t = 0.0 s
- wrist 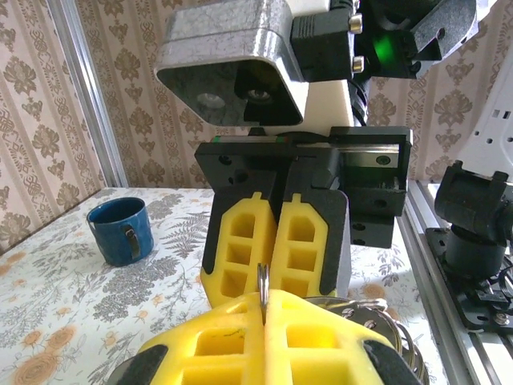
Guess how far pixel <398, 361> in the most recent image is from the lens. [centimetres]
about 5.7 cm
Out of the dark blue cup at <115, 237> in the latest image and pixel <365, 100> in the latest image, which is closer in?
pixel <365, 100> in the latest image
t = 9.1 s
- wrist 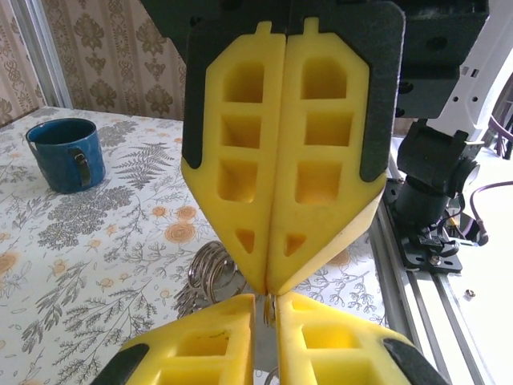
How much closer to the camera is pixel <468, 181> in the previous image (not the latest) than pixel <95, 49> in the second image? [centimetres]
33.9 cm
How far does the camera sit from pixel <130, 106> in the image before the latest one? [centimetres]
about 77.4 cm
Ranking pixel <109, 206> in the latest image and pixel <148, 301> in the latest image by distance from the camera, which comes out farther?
pixel <109, 206> in the latest image
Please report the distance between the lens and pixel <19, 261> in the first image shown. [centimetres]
about 54.7 cm
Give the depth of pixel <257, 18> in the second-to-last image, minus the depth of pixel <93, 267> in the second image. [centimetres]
-27.5 cm
